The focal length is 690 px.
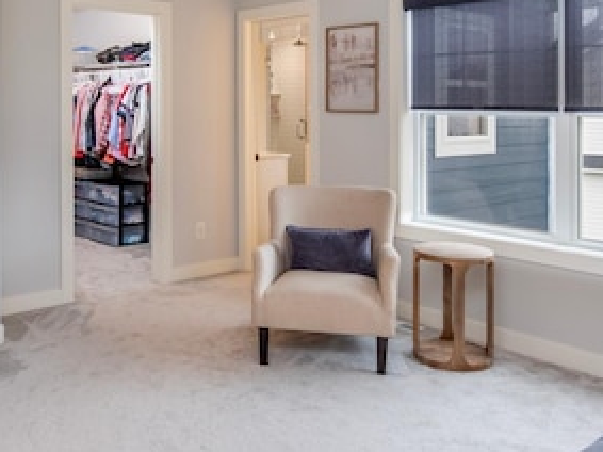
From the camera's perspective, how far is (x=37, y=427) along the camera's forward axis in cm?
291

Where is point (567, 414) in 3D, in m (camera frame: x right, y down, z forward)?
(1.13, 0.79, 3.37)

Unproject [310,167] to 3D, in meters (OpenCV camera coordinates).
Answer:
(0.05, -0.44, 5.07)

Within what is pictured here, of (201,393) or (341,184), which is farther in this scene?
(341,184)

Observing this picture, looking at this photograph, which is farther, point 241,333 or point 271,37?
point 271,37

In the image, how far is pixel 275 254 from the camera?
12.7ft

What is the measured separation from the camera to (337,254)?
395cm

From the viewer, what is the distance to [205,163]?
5.33m

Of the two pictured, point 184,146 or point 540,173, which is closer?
point 540,173

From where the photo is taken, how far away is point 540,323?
404 centimetres

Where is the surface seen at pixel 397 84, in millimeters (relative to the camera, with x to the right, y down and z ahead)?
(599, -914, 4416)

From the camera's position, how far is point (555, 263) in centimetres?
392

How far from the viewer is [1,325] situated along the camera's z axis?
3.89 m

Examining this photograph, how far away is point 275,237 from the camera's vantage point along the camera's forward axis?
4.11m

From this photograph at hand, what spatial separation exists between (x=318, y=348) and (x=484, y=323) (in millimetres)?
1001

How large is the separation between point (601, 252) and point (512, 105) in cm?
89

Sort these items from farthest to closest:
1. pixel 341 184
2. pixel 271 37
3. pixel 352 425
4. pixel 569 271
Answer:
pixel 271 37, pixel 341 184, pixel 569 271, pixel 352 425

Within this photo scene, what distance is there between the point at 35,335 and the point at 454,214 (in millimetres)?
2646

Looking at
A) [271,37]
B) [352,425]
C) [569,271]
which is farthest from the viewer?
[271,37]

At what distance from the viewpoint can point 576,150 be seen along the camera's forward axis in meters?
3.90

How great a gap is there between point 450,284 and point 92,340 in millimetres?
2034

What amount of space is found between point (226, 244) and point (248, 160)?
698mm

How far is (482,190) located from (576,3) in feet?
3.97
